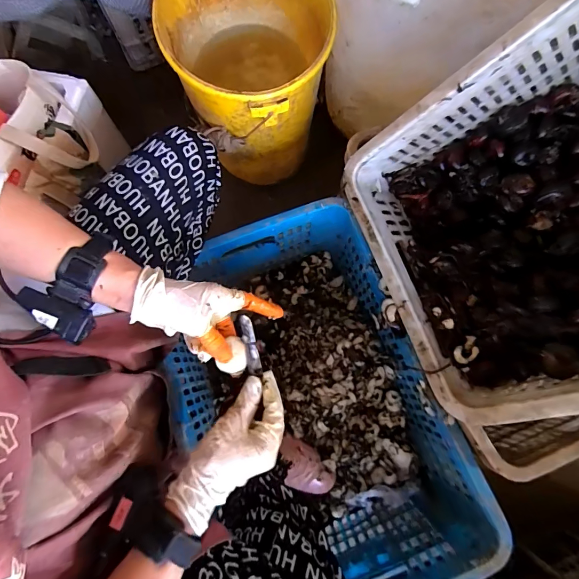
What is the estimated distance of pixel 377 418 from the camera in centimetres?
67.9

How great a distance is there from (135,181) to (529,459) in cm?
60.2

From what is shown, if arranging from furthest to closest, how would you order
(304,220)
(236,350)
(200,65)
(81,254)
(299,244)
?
(200,65) → (299,244) → (304,220) → (236,350) → (81,254)

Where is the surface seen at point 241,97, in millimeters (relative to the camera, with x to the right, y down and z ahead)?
(-74, -294, 535)

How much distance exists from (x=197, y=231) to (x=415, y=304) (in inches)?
12.16

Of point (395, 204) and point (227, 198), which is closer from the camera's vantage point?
point (395, 204)

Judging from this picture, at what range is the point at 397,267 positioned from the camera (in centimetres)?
47.1

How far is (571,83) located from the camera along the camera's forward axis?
456mm

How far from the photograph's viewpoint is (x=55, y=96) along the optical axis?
61.1 cm

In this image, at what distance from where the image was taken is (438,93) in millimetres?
402

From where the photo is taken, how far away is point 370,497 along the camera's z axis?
0.704m

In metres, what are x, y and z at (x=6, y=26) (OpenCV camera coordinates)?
(-0.746, -0.692, 0.892)

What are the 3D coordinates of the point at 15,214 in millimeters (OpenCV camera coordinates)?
(-250, -69, 323)

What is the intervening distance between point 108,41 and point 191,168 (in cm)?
80.2

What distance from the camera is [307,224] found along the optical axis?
0.585 m

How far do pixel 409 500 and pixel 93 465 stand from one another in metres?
0.535

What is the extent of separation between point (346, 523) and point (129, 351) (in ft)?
1.730

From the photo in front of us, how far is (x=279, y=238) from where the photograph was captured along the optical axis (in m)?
0.602

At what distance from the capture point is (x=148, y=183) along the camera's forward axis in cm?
45.6

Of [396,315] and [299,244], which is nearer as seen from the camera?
[396,315]

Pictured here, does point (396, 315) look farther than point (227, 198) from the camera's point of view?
No

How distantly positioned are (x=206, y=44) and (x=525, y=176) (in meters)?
0.691

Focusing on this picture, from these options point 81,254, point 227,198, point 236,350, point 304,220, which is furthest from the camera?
point 227,198
